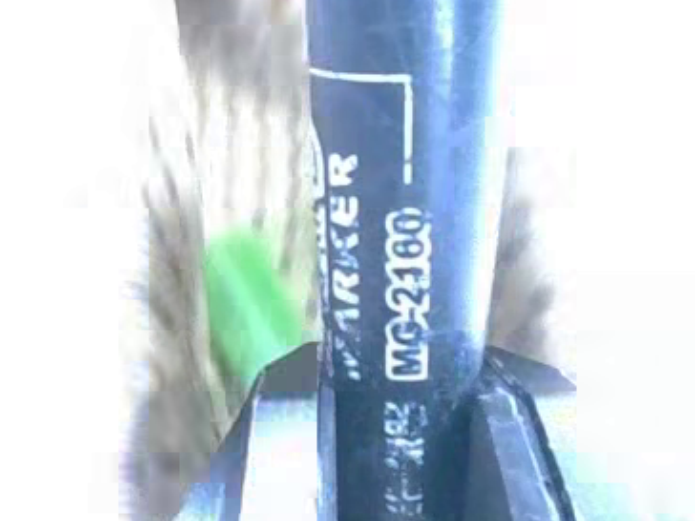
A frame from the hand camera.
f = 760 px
> What distance is the black red-ended marker near 403,224 from the camera at? Use inches. Reply in plain English.
Relative to the camera, the black red-ended marker near 403,224 sits at a depth of 2.7 inches.
> Depth reading at the spot at pixel 407,520? Use inches. Reply in plain English.
In camera coordinates, the spot at pixel 407,520 has a depth of 3.0 inches.
> What's the camera's distance to the spot at pixel 545,449? Use inches. Reply in plain English.
The distance from the camera to the spot at pixel 545,449 is 2.7 inches.
> Work out how far the spot at pixel 380,369 is from the camera's viewpoint. Use inches. Reply in plain English.
The distance between the lens and the spot at pixel 380,369 is 2.8 inches.
> Now determine: the spot at pixel 65,380 or the spot at pixel 407,422, which is farther from the camera? Reply in plain English.
Seen from the camera, of the spot at pixel 65,380 and the spot at pixel 407,422 the further one is the spot at pixel 65,380.
> The spot at pixel 560,487 is less than 1 inch from camera, true?
No
> need distance the spot at pixel 545,449 to the black red-ended marker near 403,224
Use inches. Reply in plain English.
The spot at pixel 545,449 and the black red-ended marker near 403,224 are 1.0 inches apart.
